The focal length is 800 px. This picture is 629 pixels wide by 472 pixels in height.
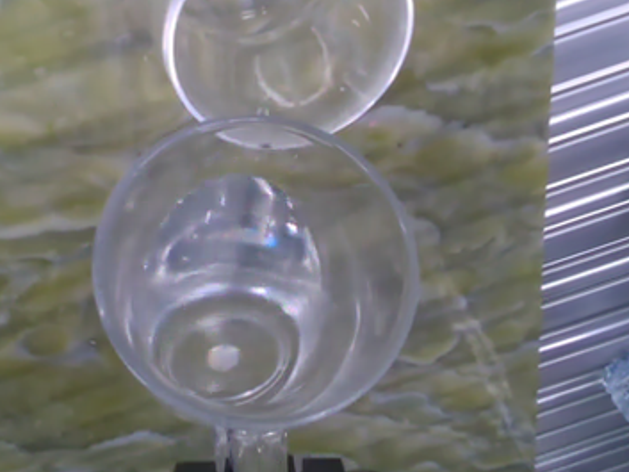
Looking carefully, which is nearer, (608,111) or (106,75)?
(106,75)

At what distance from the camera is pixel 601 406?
2.500ft

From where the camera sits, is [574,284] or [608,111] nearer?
[608,111]

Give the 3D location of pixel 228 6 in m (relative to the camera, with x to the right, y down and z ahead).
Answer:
(-0.038, -0.103, 0.362)

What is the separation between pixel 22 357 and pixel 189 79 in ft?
1.035

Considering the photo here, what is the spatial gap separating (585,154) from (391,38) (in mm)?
298

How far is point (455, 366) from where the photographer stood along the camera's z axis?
0.654 metres

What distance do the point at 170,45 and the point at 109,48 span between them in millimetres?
153

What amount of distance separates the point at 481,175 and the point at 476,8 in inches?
4.72

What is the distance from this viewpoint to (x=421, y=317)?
0.594 meters

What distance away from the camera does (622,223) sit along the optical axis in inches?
23.07

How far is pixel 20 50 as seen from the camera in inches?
14.64

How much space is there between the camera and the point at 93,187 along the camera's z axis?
0.436 m

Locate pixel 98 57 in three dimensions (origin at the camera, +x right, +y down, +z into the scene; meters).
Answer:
(-0.104, -0.086, 0.385)

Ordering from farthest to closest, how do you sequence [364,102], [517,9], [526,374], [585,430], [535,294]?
1. [585,430]
2. [526,374]
3. [535,294]
4. [517,9]
5. [364,102]

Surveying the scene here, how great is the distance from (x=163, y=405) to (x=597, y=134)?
0.351m

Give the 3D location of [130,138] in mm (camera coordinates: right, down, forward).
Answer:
(-97, -52, 420)

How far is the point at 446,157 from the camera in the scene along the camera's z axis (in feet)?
1.618

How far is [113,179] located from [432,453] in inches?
17.33

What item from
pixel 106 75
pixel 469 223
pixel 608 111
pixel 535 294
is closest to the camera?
pixel 106 75

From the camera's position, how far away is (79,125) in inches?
16.02

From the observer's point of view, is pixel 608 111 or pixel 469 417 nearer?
pixel 608 111

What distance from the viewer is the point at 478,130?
1.593 ft
